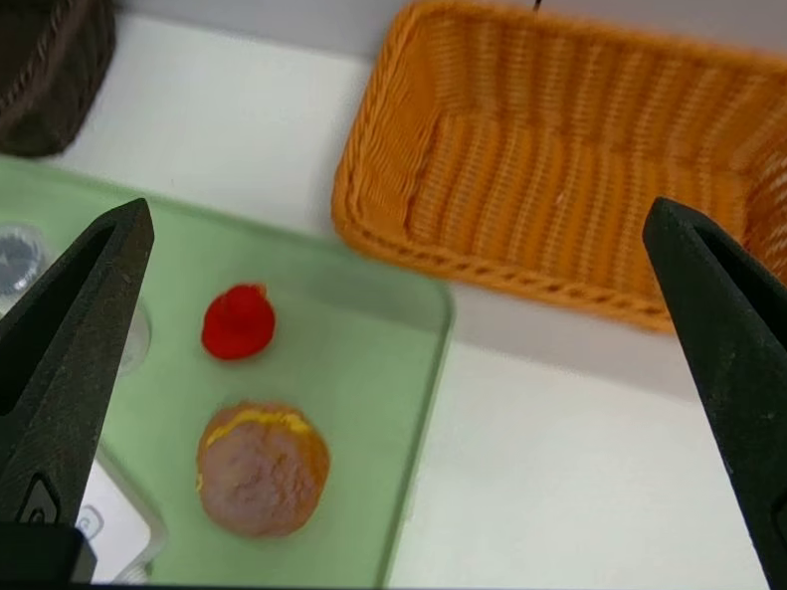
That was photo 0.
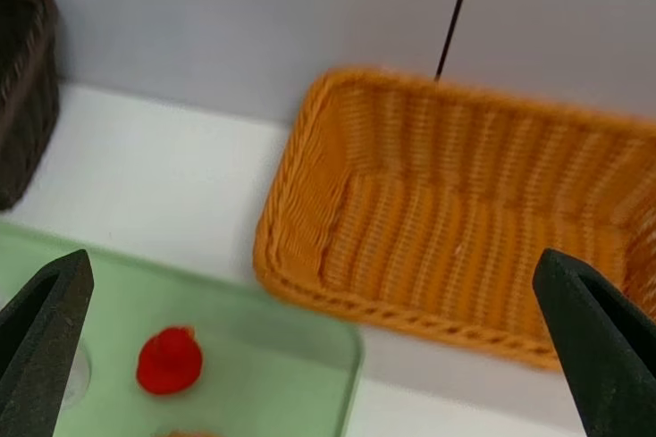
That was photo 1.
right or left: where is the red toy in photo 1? left
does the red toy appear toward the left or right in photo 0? left
